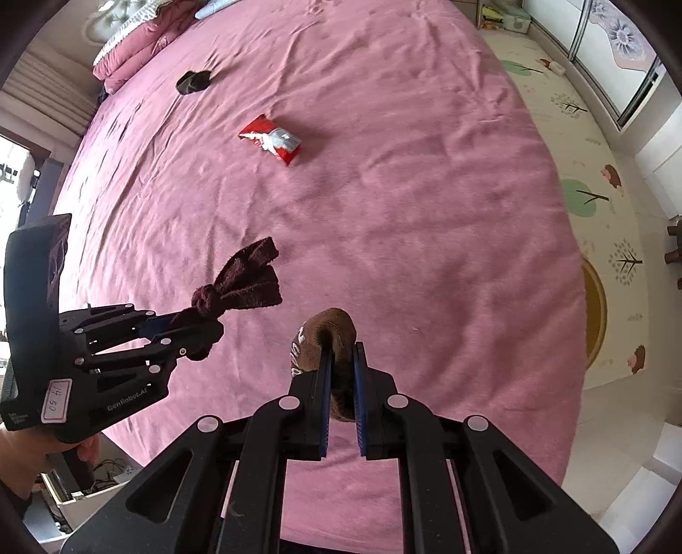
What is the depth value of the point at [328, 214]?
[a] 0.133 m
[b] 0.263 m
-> [b]
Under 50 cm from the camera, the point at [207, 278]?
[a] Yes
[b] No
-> [a]
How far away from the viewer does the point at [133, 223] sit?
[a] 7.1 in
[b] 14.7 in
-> [b]
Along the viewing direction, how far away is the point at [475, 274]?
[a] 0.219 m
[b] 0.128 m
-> [a]
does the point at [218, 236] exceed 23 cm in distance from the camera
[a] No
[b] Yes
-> [b]
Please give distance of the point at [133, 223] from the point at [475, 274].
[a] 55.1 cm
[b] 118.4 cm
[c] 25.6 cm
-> [a]
